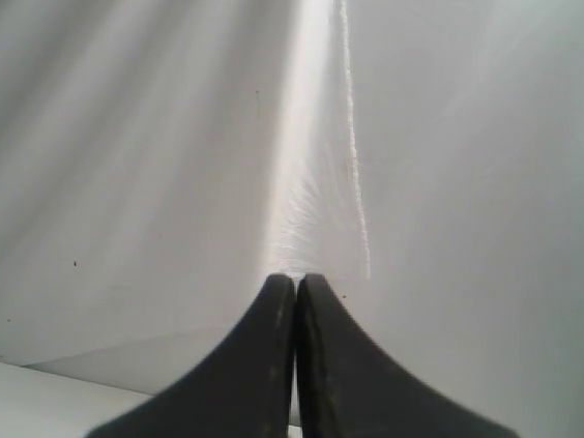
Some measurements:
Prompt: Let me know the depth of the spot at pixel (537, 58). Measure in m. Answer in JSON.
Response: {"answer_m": 0.533}

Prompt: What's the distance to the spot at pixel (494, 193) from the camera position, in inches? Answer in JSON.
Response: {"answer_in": 22.6}

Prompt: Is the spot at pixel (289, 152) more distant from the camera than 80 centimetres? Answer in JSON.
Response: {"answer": false}

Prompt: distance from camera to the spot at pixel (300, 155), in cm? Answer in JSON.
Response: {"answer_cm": 60.3}

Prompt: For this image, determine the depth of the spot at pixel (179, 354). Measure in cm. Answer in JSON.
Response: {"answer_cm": 71.5}

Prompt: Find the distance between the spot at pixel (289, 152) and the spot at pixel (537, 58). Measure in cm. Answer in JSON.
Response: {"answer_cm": 28.4}

